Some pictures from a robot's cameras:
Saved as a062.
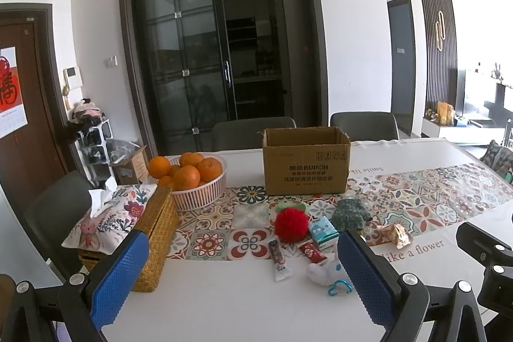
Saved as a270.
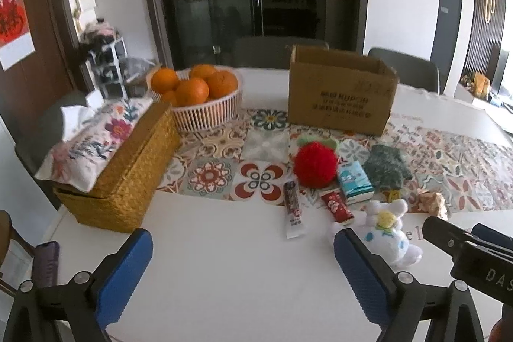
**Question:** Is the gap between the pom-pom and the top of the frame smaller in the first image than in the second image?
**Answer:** No.

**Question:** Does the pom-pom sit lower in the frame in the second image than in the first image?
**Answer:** No.

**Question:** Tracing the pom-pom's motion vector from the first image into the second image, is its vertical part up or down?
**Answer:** Up.

